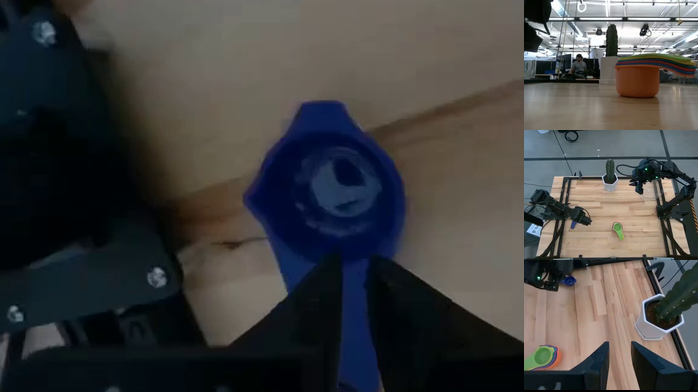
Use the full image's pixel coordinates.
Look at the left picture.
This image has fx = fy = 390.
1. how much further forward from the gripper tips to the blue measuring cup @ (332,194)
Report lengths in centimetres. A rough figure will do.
4
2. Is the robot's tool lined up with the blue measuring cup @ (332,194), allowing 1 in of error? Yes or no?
Yes.
